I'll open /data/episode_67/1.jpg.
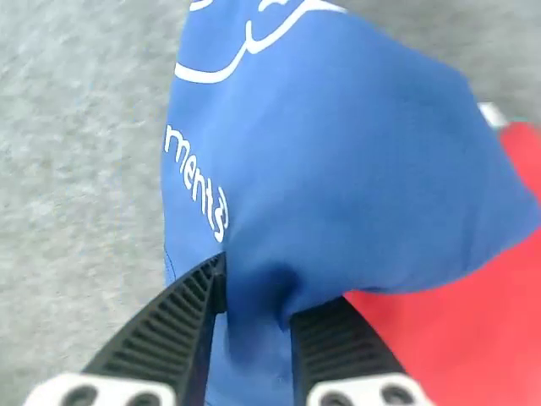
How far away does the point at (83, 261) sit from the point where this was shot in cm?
Roughly 26.8 centimeters.

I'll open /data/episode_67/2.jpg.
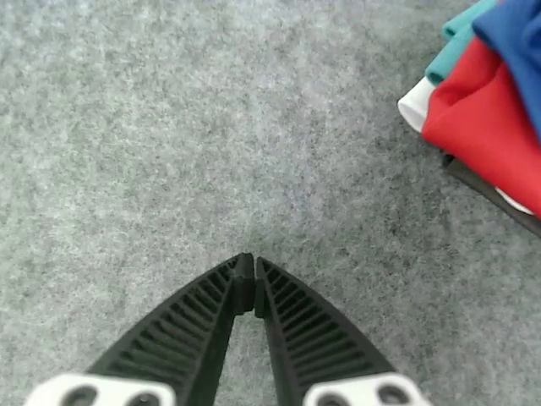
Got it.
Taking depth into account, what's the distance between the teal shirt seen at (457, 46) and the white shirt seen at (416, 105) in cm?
Roughly 2.1 centimeters.

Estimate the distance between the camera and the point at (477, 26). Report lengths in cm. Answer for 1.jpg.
Roughly 26.4 centimeters.

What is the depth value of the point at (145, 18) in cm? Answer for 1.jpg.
Roughly 25.3 centimeters.

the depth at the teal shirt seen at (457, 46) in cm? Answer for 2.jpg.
Roughly 11.5 centimeters.

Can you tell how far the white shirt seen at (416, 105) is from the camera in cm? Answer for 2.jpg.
Roughly 12.9 centimeters.

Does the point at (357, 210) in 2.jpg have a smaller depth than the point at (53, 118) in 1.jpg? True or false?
True.

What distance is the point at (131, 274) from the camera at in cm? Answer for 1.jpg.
Roughly 27.1 centimeters.

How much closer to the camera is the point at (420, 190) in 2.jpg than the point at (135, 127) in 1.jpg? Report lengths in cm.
11.8 centimeters.

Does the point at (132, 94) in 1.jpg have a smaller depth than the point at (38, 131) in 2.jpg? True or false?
False.

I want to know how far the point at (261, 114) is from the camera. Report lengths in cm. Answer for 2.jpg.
Roughly 14.3 centimeters.

